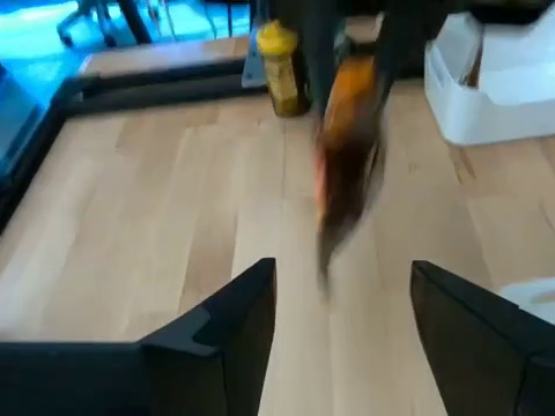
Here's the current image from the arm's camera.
Compute the depth of the blurred packet at [345, 150] in camera coordinates. Answer in a sentence. -> It's roughly 5.5in from the lens.
Compute the depth of the spot at [288, 228] in camera coordinates. Answer in a sentence. -> It's roughly 15.2in from the lens.
Compute the depth of the spot at [141, 150] in camera coordinates. Answer in a sentence. -> It's roughly 19.9in from the lens.
Compute the depth of the spot at [134, 149] in camera coordinates. Answer in a sentence. -> It's roughly 20.1in from the lens.
Compute the depth of the spot at [53, 24] in camera coordinates. Answer in a sentence. -> It's roughly 112.0in from the lens.
